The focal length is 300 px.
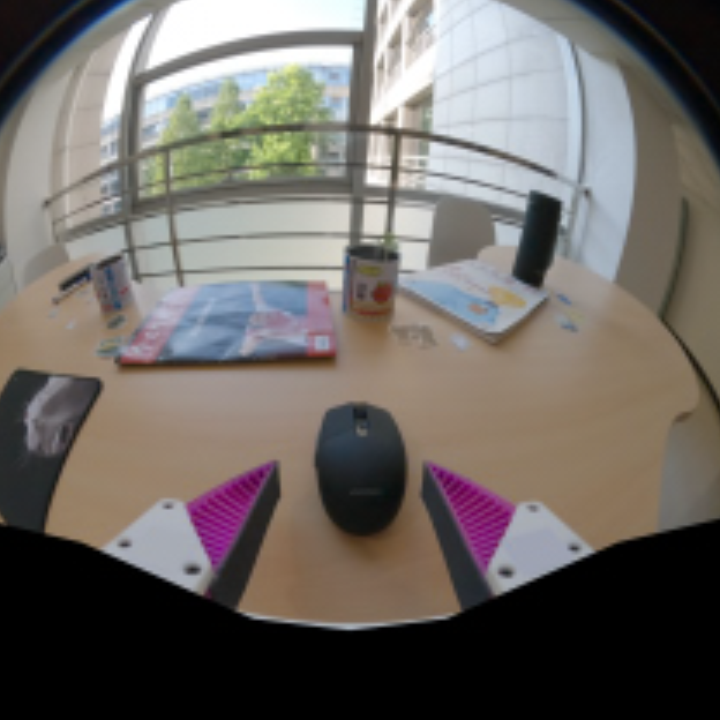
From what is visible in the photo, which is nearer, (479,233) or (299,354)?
(299,354)

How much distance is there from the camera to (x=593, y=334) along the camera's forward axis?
0.44 metres

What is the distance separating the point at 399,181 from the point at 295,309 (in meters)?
1.43

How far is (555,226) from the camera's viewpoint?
50.1 centimetres

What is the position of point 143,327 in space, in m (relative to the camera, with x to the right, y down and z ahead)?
(-0.298, -0.045, 0.338)

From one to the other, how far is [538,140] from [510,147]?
291 mm

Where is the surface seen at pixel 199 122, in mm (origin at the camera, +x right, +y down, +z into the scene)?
(-917, -1372, 1126)

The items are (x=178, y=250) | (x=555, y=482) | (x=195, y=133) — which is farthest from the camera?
(x=178, y=250)

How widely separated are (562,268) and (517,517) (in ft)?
3.16

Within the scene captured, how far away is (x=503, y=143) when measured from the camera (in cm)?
134.5

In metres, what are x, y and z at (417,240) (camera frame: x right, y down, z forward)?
(0.326, -0.671, 1.597)

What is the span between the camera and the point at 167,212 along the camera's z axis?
1.37 metres

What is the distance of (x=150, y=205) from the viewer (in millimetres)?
1403

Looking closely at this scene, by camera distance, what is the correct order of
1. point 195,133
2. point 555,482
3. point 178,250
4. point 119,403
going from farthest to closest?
point 178,250, point 195,133, point 119,403, point 555,482

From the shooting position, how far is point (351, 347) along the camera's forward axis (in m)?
0.34

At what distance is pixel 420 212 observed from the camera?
1.56 metres

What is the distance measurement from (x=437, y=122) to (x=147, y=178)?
1.81 metres

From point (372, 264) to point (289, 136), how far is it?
4.816 feet

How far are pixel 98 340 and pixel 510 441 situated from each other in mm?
537

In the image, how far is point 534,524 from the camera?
3.17 inches

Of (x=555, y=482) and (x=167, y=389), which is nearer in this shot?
(x=555, y=482)

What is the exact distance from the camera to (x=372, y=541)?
0.580 feet

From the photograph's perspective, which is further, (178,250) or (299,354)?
(178,250)
